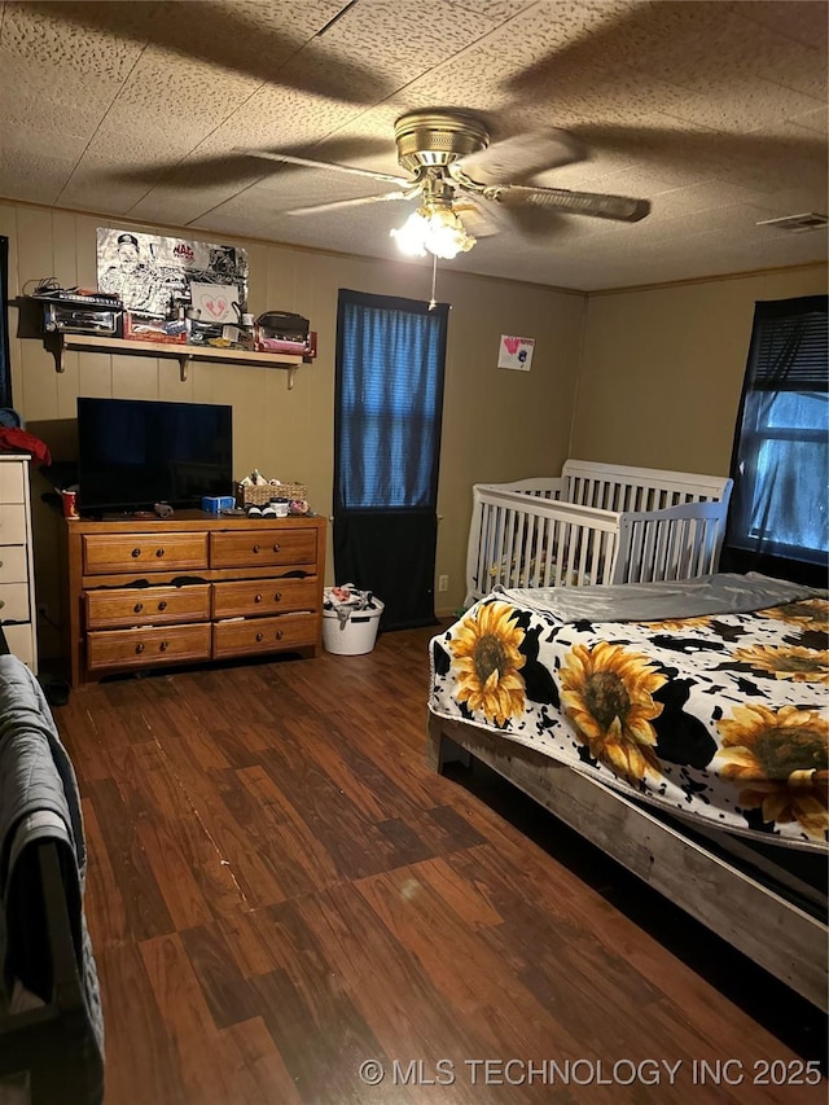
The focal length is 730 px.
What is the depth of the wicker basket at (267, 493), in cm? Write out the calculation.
Edges: (236, 495), (307, 492)
Real size ~ 37.9 cm
Size in the image = sqrt((307 - 236)**2 + (495 - 492)**2) = 71 px
Depth = focal length * real size / size in the image = 730 * 37.9 / 71 = 389.7 cm
